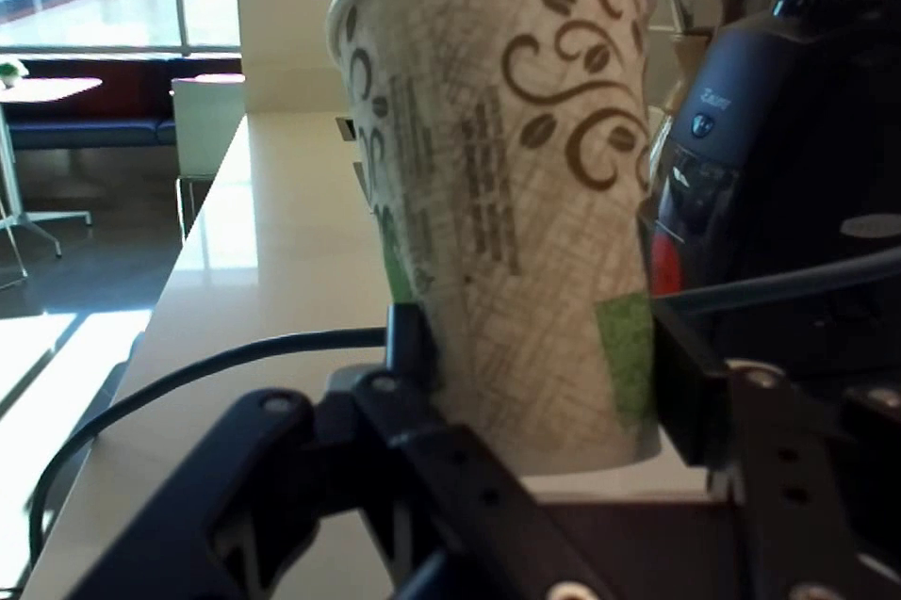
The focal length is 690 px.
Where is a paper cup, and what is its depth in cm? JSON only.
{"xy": [487, 24], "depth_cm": 13.8}
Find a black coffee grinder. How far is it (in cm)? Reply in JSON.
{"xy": [839, 121], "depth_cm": 34.8}
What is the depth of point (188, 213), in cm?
294.2
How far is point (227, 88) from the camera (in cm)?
245.9
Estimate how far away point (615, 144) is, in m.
0.143
